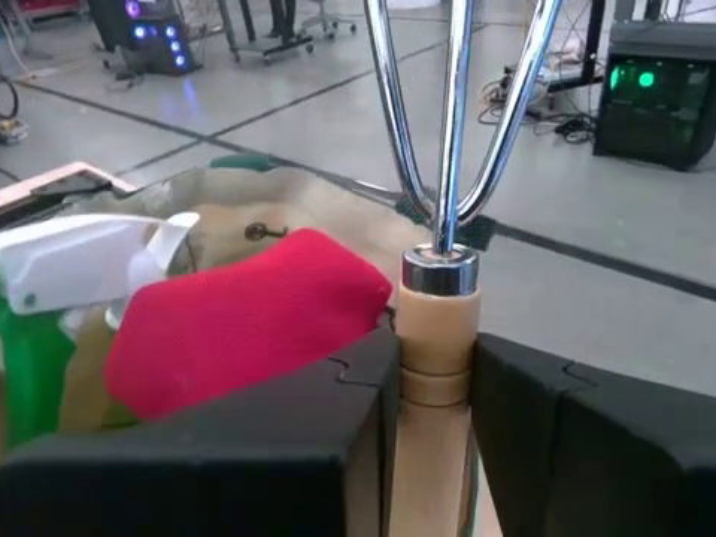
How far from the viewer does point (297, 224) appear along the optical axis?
19.0 centimetres

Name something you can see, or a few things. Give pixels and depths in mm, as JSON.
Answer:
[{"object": "green spray bottle", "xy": [21, 291], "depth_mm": 139}, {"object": "rake", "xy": [436, 322], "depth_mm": 91}]

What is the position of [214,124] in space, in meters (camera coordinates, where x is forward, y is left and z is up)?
(3.333, 0.964, 0.968)

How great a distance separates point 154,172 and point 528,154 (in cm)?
207.2

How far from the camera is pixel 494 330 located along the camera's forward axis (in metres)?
1.532

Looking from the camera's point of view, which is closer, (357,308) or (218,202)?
(357,308)

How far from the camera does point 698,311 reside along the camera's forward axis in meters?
1.493

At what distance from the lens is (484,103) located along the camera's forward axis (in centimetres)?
310.7

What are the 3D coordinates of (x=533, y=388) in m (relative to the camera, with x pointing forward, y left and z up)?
(0.063, -0.023, -0.016)

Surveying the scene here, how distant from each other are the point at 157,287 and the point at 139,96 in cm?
446.6

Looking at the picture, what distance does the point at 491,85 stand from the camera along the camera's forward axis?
332.1 cm

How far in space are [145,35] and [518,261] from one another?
12.891ft

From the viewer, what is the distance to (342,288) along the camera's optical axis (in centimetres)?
15.8

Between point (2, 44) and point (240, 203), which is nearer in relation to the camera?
point (240, 203)

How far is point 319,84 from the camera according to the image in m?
3.853

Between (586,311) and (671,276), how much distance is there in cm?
38.0

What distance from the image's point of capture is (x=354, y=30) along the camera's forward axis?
5.031m

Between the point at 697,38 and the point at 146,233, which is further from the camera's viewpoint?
the point at 697,38
